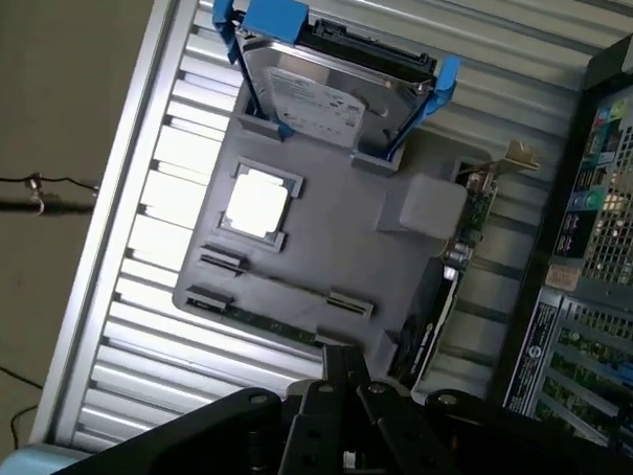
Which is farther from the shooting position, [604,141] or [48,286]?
[48,286]

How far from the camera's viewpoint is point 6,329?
4.082ft

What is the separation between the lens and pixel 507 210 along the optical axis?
0.352 meters

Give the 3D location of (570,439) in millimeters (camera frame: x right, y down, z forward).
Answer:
(54, 43, 86)

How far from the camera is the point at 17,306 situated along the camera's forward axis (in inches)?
48.89

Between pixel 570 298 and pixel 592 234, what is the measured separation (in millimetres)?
51

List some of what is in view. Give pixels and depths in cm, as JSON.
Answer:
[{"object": "grey holder tray", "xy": [332, 236], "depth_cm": 34.3}, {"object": "ram", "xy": [255, 320], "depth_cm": 33.6}]

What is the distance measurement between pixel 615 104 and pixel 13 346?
5.109 feet

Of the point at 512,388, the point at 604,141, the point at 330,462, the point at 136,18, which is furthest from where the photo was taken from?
the point at 136,18

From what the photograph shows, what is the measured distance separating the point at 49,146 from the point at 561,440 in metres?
1.468

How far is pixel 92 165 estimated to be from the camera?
1223 mm

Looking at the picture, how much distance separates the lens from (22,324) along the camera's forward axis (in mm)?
1242

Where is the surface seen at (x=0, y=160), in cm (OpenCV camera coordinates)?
(-97.1, -23.6, 123.7)

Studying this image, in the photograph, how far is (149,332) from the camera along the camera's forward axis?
0.355m

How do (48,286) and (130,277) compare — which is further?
(48,286)

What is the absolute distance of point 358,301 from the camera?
1.058ft

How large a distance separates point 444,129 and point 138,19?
121.5 centimetres

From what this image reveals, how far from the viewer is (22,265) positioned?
1240mm
